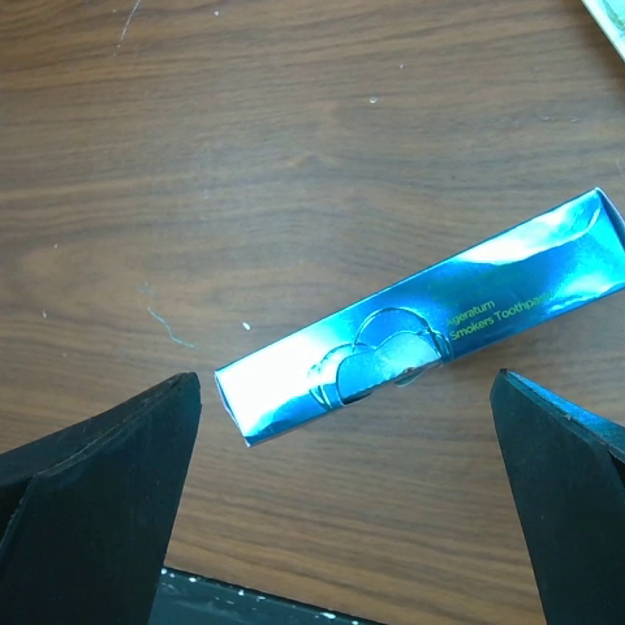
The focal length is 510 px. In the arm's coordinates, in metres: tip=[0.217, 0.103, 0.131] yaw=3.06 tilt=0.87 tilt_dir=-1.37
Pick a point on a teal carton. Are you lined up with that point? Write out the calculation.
Teal carton: pixel (430, 319)
Going straight down, the gripper lands at: (399, 353)
Error right in the image ≈ 0.013 m
Error up in the image ≈ 0.015 m
Image right, in the arm's axes = (cos(yaw), sin(yaw)) = (cos(3.06), sin(3.06)) = (-0.997, 0.082)
Image up, in the arm's axes = (-sin(yaw), cos(yaw)) = (-0.082, -0.997)
Move = error right · image right + error up · image up = 0.013 · (-0.997, 0.082) + 0.015 · (-0.082, -0.997) = (-0.014, -0.014) m
Target = tip + move = (0.217, 0.103) + (-0.014, -0.014) = (0.203, 0.089) m
Distance to move = √((-0.014)² + (-0.014)²) = 0.01980 m
Lined up (within 0.02 m)? 0.01980 < 0.02, so yes
